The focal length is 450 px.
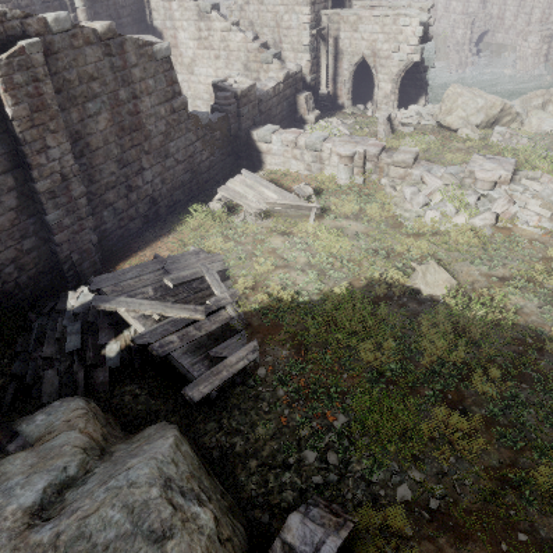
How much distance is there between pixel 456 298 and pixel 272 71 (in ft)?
47.4

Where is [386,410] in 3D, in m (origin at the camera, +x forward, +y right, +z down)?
(8.44, 1.89, 2.29)

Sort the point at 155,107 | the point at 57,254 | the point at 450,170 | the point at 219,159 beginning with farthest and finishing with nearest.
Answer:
the point at 219,159
the point at 450,170
the point at 155,107
the point at 57,254

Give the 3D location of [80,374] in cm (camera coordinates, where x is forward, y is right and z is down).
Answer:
(981, -434, 210)

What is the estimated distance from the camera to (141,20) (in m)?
22.8

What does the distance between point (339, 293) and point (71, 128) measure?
27.8 ft

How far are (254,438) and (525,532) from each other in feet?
13.8

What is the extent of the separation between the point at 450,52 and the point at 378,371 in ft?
158

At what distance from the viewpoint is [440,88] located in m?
39.1

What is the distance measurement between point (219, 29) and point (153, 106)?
34.3 ft

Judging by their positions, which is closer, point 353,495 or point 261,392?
point 353,495

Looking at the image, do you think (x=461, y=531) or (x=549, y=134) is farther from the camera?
(x=549, y=134)

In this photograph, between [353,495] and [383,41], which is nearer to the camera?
[353,495]

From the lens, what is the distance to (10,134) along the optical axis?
10077 millimetres

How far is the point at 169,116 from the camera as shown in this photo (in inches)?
576

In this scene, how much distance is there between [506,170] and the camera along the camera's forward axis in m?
14.3

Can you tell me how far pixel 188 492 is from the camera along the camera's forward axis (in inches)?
255

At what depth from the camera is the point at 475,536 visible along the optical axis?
717 centimetres

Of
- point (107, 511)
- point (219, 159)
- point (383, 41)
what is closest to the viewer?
point (107, 511)

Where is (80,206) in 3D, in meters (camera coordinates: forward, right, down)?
(12.20, -5.66, -2.01)

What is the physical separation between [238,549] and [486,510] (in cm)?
373

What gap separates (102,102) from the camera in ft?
39.7

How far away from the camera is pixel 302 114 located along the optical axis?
22.1 meters
